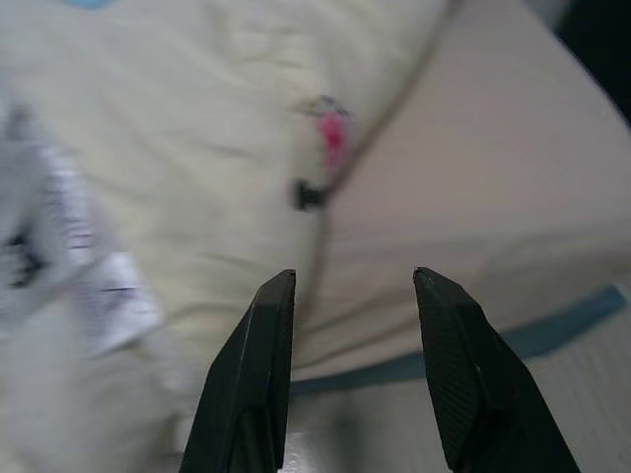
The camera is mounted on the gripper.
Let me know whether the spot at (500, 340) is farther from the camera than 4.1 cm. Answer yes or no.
yes
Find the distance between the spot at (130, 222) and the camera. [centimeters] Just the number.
18.6
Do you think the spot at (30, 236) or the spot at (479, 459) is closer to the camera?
spot at (479, 459)
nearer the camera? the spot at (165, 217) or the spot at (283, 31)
spot at (165, 217)
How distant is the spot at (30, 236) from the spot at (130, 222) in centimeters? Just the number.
5.1
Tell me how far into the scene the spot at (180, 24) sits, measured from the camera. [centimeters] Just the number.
24.4
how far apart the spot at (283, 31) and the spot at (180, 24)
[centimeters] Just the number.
6.3
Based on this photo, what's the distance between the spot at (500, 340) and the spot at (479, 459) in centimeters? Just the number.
2.3
